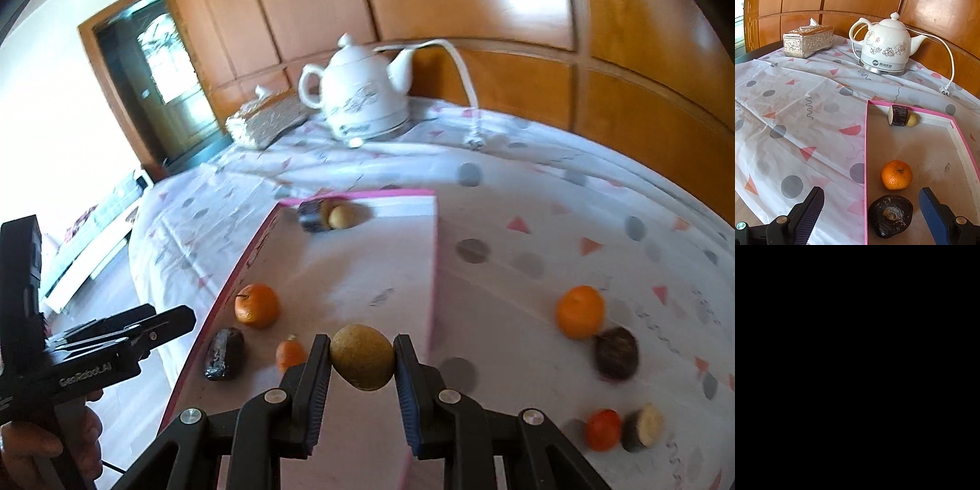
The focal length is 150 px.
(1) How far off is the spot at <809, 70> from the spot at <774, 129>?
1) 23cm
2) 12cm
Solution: 1
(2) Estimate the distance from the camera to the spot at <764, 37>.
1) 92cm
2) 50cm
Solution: 1
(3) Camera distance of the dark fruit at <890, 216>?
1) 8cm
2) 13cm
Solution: 2
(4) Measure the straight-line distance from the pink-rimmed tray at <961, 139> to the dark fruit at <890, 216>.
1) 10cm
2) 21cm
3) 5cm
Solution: 2
